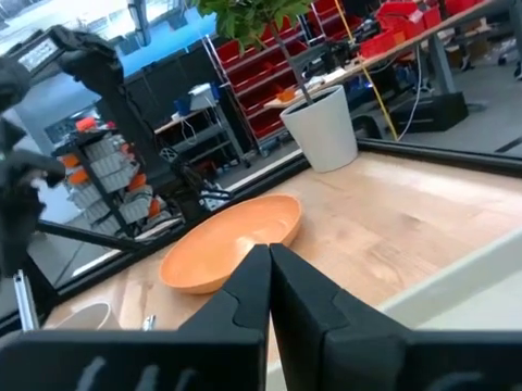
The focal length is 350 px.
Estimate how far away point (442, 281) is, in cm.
28.3
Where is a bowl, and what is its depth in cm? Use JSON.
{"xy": [260, 222], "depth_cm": 60.0}
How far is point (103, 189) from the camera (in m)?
2.635
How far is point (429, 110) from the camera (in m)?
2.653
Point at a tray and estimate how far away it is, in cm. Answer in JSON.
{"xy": [507, 289], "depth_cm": 26.8}
